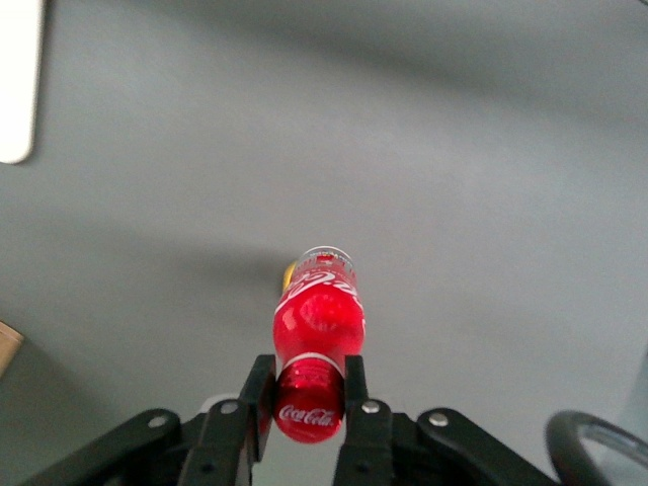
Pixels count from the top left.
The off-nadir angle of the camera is 11 deg.
